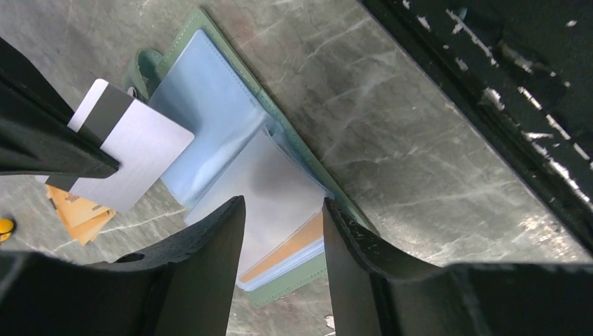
**Range to point x=141, y=106? A rough figure will do.**
15 cm

**Range to point x=433, y=148? A rough figure will do.**
13 cm

**Range to point x=510, y=80? A rough figure will do.**
11 cm

**Range to point x=298, y=42? A rough figure will do.**
14 cm

**Range to point x=476, y=89? A rough figure will do.**
12 cm

